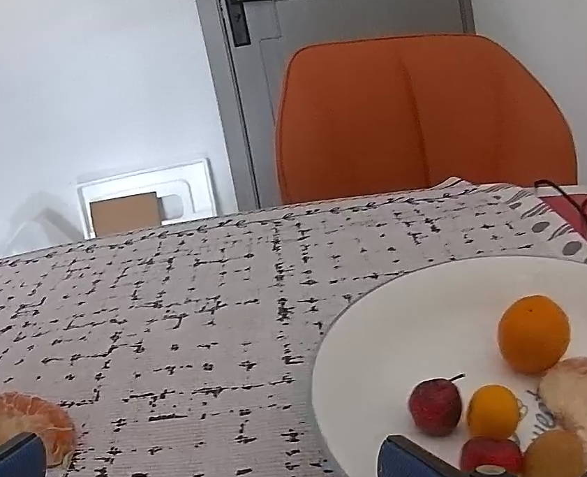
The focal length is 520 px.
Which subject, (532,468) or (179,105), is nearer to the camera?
(532,468)

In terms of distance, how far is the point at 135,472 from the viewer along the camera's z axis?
0.214 metres

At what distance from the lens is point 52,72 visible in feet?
5.106

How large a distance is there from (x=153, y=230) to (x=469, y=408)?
0.390m

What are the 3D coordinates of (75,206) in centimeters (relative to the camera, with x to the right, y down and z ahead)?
(-75.9, -12.8, 172.6)

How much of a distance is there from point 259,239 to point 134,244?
0.436 feet

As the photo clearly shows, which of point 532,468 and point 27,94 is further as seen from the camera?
point 27,94

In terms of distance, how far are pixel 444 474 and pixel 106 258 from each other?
0.431 meters

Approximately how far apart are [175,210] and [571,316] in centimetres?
158.2

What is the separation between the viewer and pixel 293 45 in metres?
1.584

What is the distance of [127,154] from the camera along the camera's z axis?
5.520ft

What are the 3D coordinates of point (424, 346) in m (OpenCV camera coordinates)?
(0.067, 0.053, 0.255)

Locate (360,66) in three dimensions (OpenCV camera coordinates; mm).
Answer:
(106, -259, 754)

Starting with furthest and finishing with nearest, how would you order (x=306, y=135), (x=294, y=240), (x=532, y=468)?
(x=306, y=135) → (x=294, y=240) → (x=532, y=468)

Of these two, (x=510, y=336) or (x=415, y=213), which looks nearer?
(x=510, y=336)

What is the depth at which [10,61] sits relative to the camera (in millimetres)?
1523

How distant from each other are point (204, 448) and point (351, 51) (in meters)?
0.675

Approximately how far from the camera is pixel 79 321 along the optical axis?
350mm

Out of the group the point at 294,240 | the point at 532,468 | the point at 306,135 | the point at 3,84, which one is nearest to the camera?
the point at 532,468

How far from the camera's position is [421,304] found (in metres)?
0.269

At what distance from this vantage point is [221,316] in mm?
330

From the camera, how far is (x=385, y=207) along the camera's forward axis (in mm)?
487

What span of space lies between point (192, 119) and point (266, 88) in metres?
0.260
